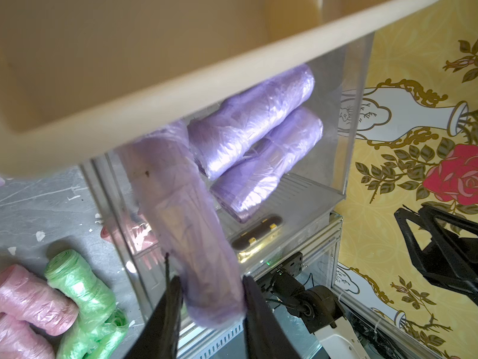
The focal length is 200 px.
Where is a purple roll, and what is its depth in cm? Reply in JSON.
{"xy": [248, 182], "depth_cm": 14.9}
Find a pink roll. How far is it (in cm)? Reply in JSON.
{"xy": [17, 294], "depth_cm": 22.3}
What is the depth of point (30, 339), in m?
0.246
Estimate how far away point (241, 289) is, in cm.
8.3
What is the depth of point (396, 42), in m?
0.451
